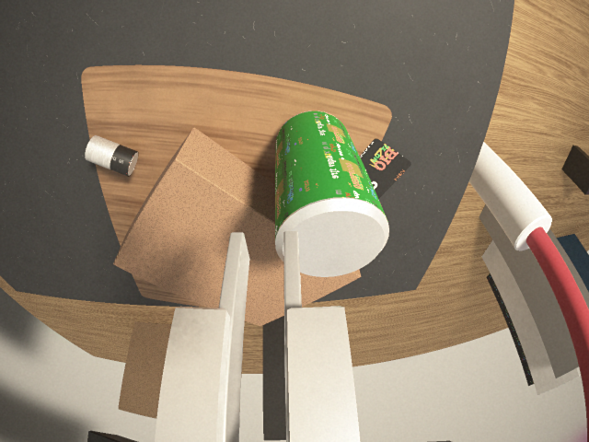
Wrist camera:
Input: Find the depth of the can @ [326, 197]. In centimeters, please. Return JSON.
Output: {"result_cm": 12.8}
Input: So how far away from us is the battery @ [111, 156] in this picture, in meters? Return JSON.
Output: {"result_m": 0.199}
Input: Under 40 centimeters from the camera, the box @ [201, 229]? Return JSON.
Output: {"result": true}
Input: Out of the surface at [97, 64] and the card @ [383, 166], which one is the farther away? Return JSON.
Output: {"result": "card @ [383, 166]"}
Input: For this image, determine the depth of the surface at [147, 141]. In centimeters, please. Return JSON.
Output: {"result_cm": 21.8}
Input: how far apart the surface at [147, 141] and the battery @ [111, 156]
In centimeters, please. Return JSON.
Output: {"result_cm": 3.8}
